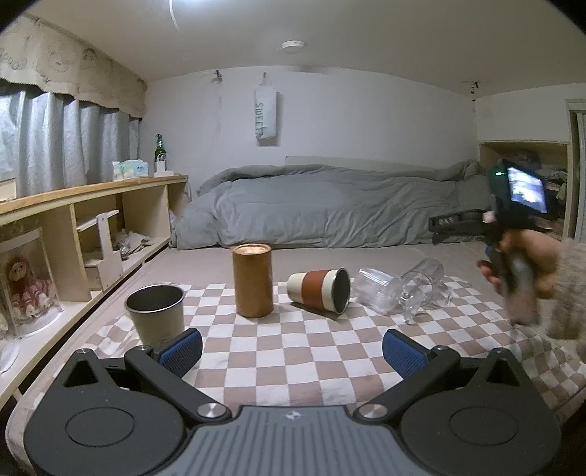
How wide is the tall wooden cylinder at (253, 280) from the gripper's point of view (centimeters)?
Close to 6.7 centimeters.

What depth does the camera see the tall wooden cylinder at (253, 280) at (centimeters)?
46.2 centimeters or so.

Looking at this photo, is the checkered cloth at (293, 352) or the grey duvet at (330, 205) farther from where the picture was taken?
the grey duvet

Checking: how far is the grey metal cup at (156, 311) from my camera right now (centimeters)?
29.0 centimeters.

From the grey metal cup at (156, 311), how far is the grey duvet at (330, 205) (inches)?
It's about 40.9 inches.

